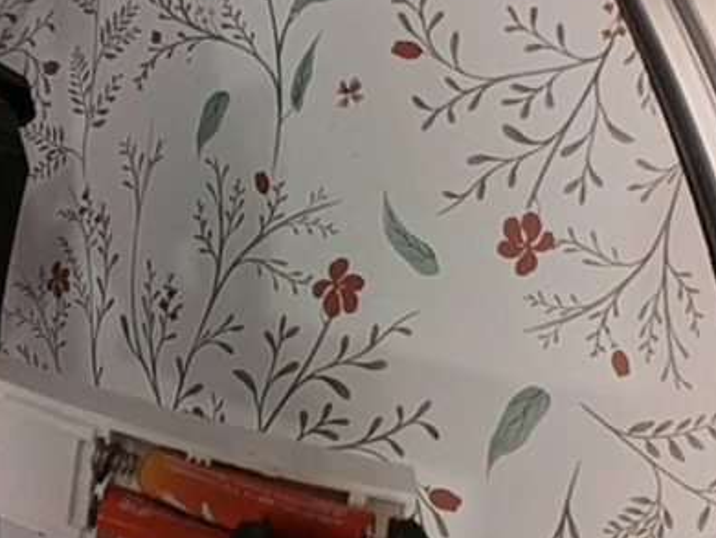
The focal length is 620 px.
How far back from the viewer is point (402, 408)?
7.85 inches

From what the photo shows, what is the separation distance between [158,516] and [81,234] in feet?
0.549

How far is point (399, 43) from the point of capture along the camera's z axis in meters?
0.214

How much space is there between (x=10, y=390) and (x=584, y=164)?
17.4 cm

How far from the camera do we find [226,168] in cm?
22.6

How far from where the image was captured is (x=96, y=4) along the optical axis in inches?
10.07

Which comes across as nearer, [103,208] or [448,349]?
[448,349]

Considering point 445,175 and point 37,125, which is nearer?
point 445,175

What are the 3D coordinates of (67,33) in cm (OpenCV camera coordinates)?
(-13.7, -11.0, 25.9)

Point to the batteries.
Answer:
[232, 502]

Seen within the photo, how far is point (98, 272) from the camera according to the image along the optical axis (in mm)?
237

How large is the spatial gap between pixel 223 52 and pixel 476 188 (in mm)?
114

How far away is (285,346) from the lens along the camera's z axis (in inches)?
8.36

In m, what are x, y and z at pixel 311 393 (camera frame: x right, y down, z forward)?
(-0.016, 0.042, 0.208)

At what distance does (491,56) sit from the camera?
20.4 centimetres

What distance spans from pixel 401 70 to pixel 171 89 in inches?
3.70

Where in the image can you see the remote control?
(21, 437)

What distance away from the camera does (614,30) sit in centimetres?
19.3

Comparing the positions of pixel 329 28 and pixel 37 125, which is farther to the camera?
pixel 37 125
